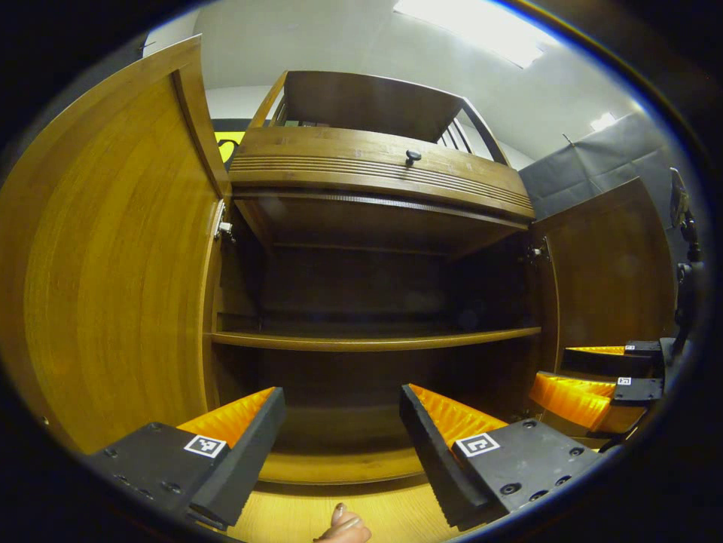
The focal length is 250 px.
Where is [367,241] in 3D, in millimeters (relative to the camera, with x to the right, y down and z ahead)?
(17, -84, 597)

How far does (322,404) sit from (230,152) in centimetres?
106.0

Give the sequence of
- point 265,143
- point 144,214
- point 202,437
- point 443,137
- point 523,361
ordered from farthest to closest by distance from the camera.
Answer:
point 443,137 > point 523,361 > point 265,143 > point 144,214 > point 202,437

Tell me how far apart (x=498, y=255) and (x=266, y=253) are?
0.581 metres

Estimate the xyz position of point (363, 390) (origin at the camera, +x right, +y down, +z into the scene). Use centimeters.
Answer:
(1.2, 38.4, 61.3)

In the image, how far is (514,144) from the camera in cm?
180.1

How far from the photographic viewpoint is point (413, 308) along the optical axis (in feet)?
2.224

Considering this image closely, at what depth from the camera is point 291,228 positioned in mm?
500

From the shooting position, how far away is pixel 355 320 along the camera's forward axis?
0.656 m

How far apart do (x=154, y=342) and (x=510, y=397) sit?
0.626 meters

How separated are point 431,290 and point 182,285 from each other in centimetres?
63.9

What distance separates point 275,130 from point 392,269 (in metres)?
0.507

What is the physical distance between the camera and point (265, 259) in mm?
619

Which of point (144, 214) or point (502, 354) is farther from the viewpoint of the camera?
point (502, 354)

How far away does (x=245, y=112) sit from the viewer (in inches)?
34.37

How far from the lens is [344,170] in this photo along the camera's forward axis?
0.333 m

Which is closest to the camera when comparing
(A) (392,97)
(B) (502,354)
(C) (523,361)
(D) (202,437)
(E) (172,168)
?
(D) (202,437)

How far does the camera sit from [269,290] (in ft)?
2.111

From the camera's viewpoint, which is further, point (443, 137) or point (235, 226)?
point (443, 137)

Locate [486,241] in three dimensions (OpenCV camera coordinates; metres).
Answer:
(0.298, -0.080, 0.516)

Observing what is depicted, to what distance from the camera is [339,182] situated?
32.5cm

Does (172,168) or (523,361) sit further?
(523,361)

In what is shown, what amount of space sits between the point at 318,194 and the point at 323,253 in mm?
358
